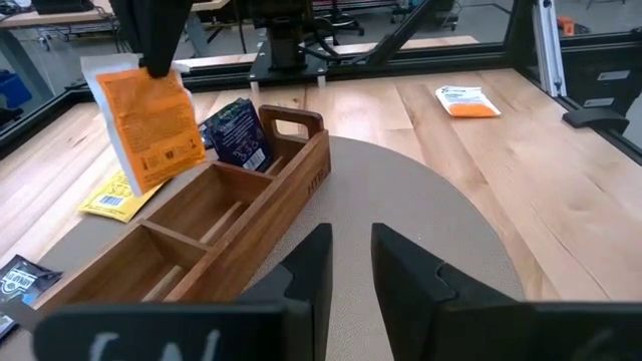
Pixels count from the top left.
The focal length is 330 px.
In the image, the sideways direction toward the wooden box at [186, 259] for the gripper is left.
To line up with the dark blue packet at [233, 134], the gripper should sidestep left.
